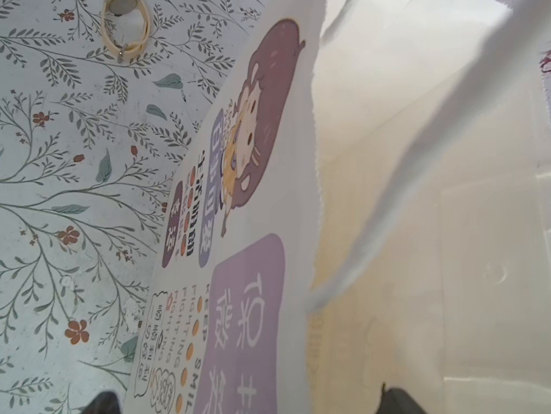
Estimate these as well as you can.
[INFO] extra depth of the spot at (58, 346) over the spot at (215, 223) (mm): 133
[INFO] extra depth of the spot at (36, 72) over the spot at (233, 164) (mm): 186
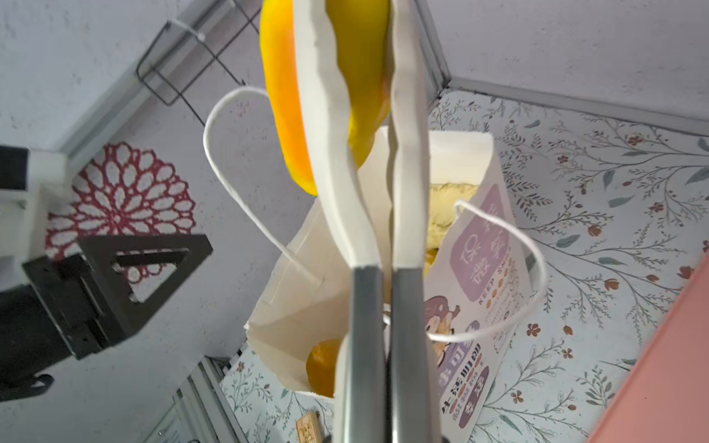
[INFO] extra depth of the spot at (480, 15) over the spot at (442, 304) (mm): 357
